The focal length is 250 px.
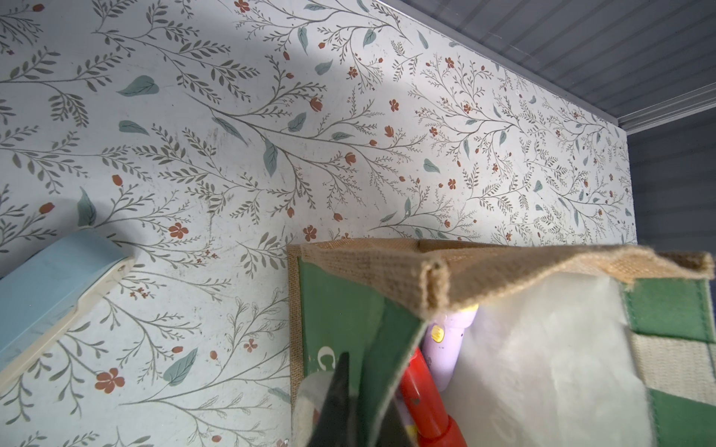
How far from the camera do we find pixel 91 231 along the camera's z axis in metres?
0.198

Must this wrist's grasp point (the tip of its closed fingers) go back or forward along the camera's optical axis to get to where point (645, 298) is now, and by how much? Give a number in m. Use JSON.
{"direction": "forward", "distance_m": 0.061}

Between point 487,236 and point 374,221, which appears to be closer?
point 374,221

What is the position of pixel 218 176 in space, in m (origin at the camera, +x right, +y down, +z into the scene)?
(-0.147, -0.046, 0.265)

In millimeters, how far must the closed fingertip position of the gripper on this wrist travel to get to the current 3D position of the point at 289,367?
215

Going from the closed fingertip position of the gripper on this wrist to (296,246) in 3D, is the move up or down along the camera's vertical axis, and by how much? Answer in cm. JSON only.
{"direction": "up", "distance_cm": 2.4}

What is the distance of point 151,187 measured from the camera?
0.789ft

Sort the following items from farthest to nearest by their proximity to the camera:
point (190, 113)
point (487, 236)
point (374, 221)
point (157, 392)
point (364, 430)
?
point (487, 236), point (374, 221), point (190, 113), point (157, 392), point (364, 430)

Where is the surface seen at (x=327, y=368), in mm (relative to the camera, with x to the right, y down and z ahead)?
(-17, 80, 147)

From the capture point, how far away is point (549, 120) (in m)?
0.527

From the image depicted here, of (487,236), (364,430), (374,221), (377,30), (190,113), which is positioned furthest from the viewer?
(487,236)

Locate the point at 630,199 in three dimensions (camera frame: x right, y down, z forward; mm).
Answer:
(697, -55, 636)

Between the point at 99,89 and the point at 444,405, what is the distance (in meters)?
0.445

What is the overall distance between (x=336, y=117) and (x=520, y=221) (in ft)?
1.228

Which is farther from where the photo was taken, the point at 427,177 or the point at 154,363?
the point at 427,177

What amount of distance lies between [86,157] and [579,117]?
860 mm

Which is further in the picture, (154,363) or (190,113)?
(190,113)

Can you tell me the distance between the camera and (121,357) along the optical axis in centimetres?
21.9

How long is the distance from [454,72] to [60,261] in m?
0.524

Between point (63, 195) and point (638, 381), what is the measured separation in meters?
0.461

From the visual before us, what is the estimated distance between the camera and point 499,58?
1.572 ft

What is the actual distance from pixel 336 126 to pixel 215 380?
296mm

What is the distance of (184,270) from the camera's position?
245 millimetres

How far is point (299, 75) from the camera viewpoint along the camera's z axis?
313 millimetres

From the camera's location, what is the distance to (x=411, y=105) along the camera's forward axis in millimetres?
381

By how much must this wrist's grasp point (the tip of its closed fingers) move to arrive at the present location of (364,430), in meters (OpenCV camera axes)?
(0.002, -0.002, -0.033)

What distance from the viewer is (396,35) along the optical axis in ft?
1.256
